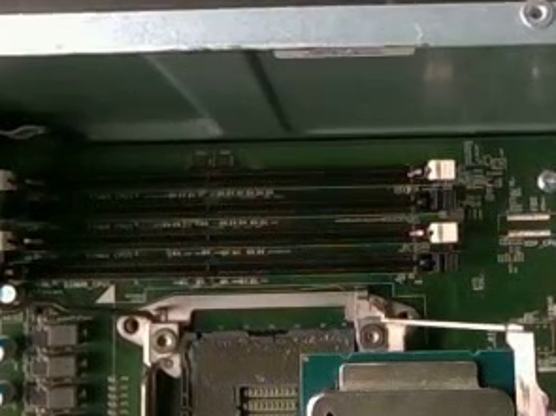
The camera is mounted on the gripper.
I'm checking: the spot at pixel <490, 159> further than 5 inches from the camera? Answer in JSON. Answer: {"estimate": true}
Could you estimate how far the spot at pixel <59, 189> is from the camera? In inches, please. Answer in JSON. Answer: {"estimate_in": 11}
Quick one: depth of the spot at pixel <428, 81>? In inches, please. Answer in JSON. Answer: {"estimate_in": 7}
